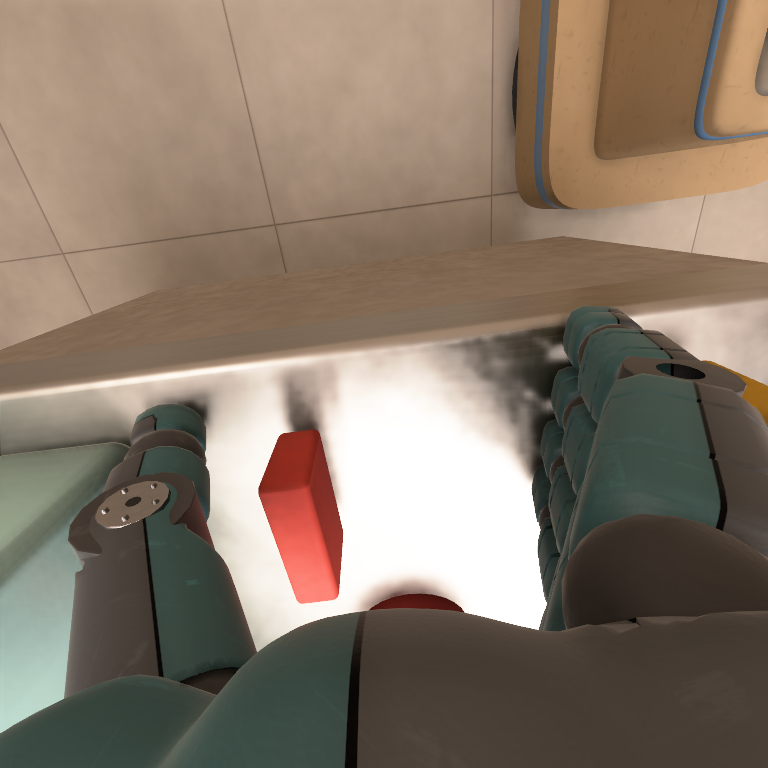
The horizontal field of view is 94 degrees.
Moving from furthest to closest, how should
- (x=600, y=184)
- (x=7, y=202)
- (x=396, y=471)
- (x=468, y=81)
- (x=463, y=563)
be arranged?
(x=7, y=202)
(x=468, y=81)
(x=600, y=184)
(x=463, y=563)
(x=396, y=471)

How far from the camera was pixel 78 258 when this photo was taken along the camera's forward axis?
3.033 feet

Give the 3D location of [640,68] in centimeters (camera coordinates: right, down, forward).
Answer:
(39.8, -49.0, 55.8)

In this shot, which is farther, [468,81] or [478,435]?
[468,81]

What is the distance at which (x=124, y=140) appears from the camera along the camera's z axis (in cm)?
82.1

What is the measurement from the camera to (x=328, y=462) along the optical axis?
0.627ft

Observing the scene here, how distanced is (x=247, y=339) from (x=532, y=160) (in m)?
0.833

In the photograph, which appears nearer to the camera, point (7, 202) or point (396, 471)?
point (396, 471)

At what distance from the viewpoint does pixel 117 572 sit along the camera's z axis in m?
0.084

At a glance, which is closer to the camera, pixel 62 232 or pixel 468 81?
pixel 468 81

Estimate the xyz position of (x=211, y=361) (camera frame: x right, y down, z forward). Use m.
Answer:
(-0.080, -0.010, 0.167)

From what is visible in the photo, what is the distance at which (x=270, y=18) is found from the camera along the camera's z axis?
0.742 metres

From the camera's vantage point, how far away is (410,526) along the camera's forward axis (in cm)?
21.4

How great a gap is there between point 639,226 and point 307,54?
90.5cm

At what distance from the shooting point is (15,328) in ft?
3.264

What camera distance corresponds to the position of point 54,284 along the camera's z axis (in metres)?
0.949

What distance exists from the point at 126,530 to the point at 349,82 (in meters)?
0.991

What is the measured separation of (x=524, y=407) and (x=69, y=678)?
0.179 meters

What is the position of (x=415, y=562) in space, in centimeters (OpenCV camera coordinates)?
(2.0, 11.3, 22.8)

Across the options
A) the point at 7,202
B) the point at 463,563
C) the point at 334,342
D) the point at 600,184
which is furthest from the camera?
the point at 7,202

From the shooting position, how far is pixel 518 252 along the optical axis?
0.664 metres

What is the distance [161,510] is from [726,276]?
10.64 inches

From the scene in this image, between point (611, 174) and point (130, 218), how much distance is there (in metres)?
1.095
